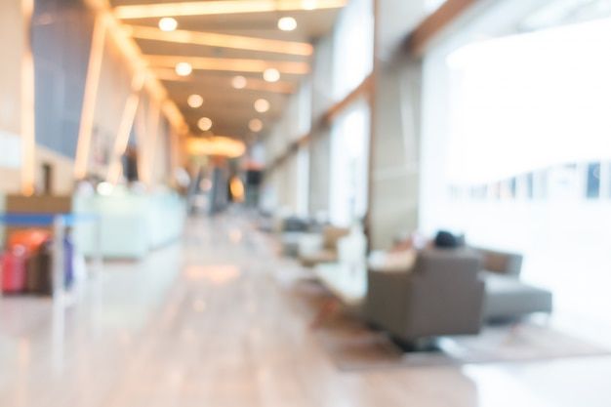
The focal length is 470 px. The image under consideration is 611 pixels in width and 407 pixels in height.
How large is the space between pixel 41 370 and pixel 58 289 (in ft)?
6.95

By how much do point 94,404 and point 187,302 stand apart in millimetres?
2363

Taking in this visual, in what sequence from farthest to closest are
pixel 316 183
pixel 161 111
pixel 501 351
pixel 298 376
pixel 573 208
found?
pixel 161 111 → pixel 316 183 → pixel 573 208 → pixel 501 351 → pixel 298 376

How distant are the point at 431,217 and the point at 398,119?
1.30 meters

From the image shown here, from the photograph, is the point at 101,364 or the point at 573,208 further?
the point at 573,208

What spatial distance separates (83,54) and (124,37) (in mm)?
1944

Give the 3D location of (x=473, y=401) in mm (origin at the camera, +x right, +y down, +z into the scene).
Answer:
(861, 1013, 2400)

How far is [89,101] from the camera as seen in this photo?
934cm

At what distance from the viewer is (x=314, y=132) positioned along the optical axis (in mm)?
10430

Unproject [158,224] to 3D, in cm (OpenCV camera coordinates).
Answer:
(-295, 43, 945)

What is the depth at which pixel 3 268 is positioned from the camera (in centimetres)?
485

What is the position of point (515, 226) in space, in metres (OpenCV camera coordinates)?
(2.03, 0.23, 4.54)

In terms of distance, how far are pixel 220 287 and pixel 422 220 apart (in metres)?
2.65

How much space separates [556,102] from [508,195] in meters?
0.97

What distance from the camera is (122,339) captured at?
3.35 meters

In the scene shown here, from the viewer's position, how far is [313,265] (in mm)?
5871

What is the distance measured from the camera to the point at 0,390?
95.0 inches

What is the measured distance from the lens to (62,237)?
193 inches

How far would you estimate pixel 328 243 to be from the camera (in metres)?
6.63

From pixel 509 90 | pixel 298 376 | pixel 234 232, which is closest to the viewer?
pixel 298 376

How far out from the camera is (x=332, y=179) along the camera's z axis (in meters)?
10.5

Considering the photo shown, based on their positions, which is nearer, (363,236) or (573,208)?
(573,208)
